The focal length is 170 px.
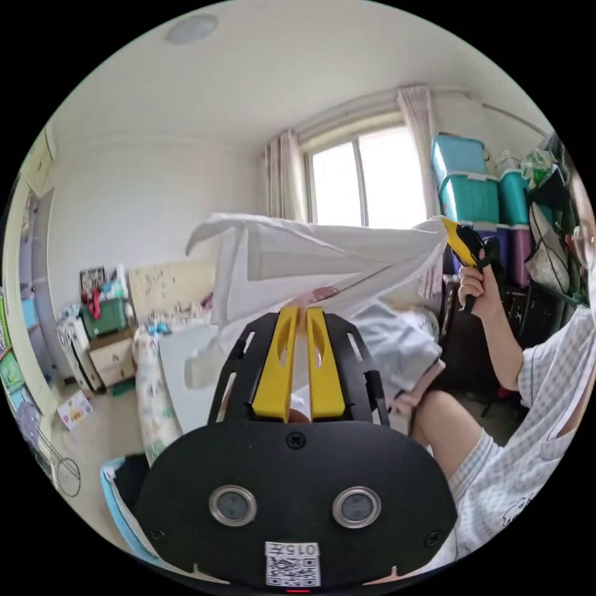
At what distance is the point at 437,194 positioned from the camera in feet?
3.375

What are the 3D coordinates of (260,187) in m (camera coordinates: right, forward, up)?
(-0.650, 2.462, 1.898)

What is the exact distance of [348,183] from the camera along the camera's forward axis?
1.856 m

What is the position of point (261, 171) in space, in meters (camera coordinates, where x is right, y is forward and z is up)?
(-0.627, 2.342, 2.156)

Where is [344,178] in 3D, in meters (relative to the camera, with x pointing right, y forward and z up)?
(0.577, 1.864, 1.603)

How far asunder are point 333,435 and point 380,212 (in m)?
2.179

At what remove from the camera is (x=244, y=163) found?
219.5 centimetres

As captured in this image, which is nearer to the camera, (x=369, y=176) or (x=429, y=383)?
(x=429, y=383)

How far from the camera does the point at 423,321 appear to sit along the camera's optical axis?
1132 mm

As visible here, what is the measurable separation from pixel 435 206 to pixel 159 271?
2.879 m

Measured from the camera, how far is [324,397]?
0.064m

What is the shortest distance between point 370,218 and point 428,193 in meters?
0.778

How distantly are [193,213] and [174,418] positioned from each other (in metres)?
2.319

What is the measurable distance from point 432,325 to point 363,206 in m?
1.517

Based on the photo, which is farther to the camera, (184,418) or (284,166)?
(284,166)

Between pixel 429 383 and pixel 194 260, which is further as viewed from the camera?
pixel 194 260

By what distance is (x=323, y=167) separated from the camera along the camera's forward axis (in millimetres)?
1999

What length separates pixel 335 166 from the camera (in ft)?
6.210

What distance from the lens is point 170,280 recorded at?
5.644ft

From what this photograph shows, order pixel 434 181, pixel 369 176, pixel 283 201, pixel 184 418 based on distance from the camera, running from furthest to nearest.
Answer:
pixel 283 201
pixel 369 176
pixel 434 181
pixel 184 418

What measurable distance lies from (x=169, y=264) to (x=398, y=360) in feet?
7.669

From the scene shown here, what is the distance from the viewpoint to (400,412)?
17.82 inches

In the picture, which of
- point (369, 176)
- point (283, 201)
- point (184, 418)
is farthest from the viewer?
point (283, 201)
